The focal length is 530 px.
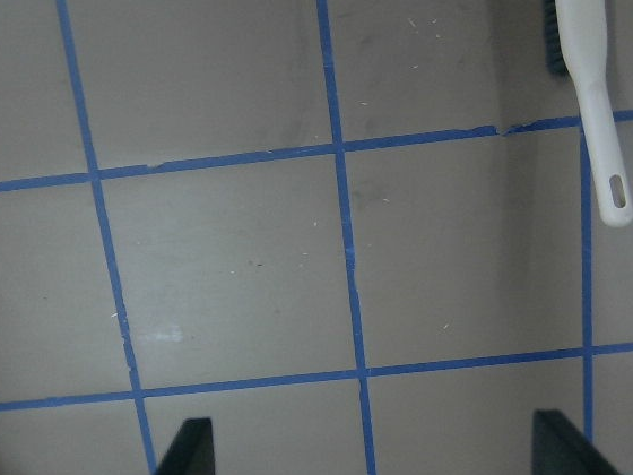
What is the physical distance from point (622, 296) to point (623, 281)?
0.017 m

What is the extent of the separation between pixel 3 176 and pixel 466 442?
1.824 ft

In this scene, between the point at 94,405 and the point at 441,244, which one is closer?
the point at 441,244

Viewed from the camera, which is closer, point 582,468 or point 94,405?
point 582,468

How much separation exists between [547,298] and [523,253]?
0.054 meters

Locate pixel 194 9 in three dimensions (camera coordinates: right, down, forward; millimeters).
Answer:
(-113, -211, 489)

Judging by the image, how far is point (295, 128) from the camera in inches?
19.99

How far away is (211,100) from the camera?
50.6cm

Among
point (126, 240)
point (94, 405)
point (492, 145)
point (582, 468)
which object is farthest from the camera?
point (94, 405)

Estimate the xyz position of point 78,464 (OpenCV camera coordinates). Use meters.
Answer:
(-0.268, 0.256, 0.596)

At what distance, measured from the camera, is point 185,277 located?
1.785 ft

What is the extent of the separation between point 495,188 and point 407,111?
0.115 metres

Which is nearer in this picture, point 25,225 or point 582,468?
point 582,468

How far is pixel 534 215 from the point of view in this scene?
1.691 ft

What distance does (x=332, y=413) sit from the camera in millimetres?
569

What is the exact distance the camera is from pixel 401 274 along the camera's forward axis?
53.4cm

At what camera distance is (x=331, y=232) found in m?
0.528

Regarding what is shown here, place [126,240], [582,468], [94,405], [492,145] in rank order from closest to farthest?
[582,468]
[492,145]
[126,240]
[94,405]

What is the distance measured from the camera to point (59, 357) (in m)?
0.569

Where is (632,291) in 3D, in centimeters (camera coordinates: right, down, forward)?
(32.2, 5.5, 52.7)

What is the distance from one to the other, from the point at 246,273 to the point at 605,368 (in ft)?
1.278

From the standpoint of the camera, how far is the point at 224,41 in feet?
1.620

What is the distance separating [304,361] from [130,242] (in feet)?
0.715
